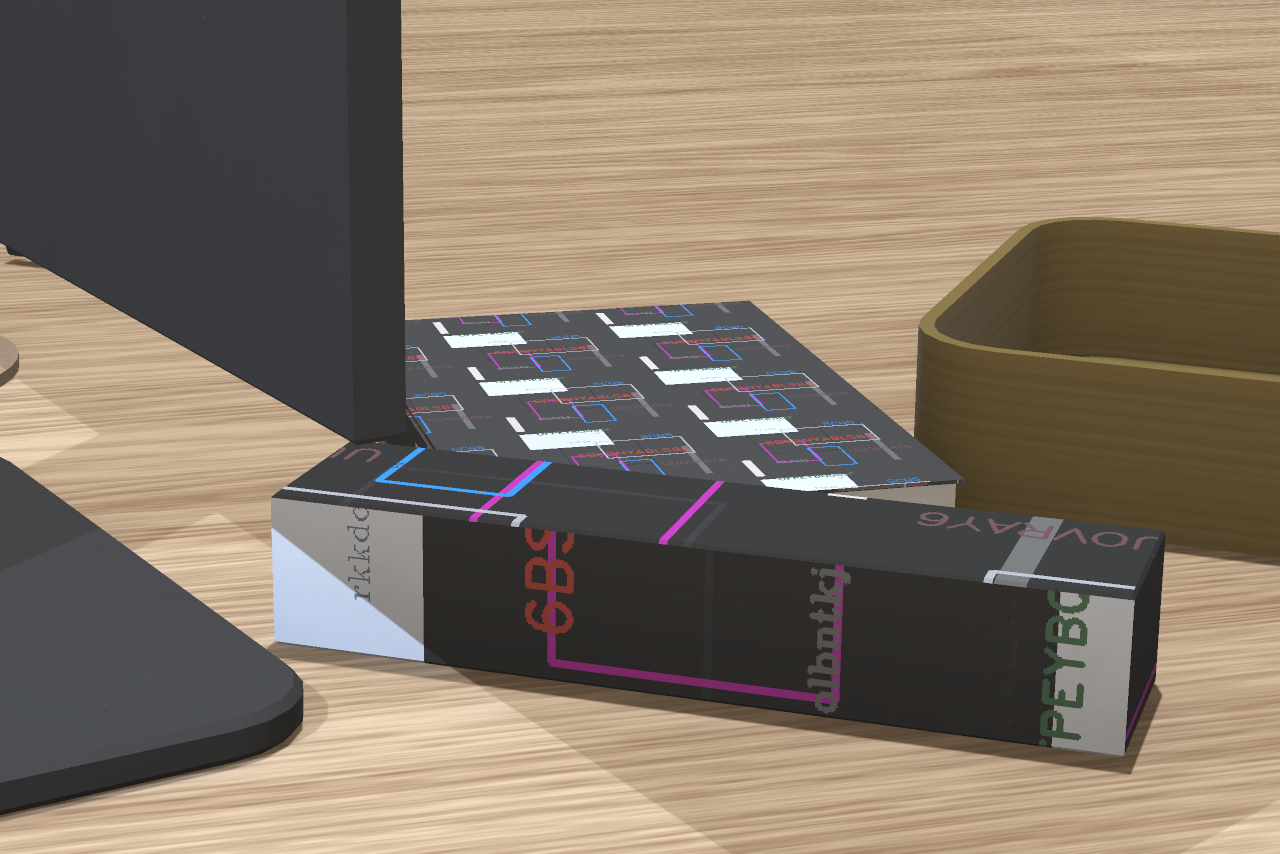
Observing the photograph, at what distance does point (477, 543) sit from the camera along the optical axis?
2.137ft

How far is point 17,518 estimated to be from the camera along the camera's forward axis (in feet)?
2.393

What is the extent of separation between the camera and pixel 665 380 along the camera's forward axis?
822 millimetres

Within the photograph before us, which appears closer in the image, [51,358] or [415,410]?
[415,410]

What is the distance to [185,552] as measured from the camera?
73.6 cm

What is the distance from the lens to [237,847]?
0.571 meters

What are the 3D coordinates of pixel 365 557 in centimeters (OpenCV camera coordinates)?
(-6.3, 3.0, 66.2)

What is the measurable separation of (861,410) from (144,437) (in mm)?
207

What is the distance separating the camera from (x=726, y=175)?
1.184 metres

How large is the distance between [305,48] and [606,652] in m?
0.286

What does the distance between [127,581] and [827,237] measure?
451 mm

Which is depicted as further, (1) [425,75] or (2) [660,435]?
(1) [425,75]

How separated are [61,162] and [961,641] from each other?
0.794 ft

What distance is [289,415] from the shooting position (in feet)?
2.796

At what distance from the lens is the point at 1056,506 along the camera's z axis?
2.491 ft

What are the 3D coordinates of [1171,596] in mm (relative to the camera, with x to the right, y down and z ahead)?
(132, 42, 714)
